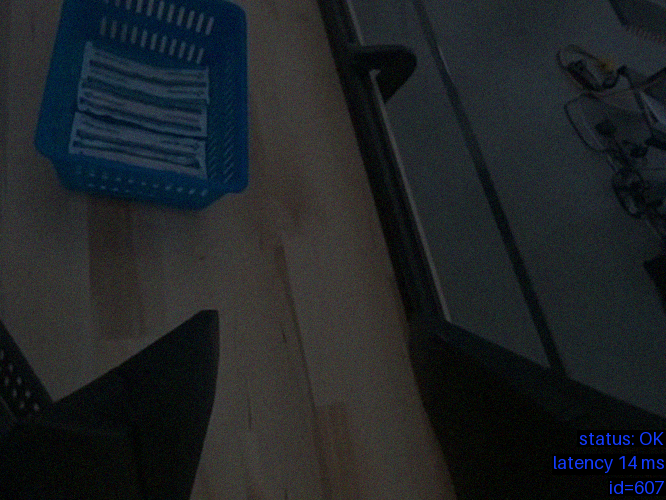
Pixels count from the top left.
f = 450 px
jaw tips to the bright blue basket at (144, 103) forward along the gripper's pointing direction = 9.5 inches
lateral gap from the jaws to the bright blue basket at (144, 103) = 4.0 inches left
